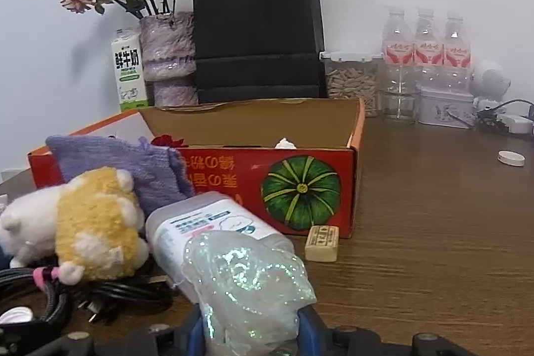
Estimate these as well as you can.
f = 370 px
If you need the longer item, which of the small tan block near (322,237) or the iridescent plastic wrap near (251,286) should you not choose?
the small tan block
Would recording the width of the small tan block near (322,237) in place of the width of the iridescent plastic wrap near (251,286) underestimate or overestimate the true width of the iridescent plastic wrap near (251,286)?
underestimate
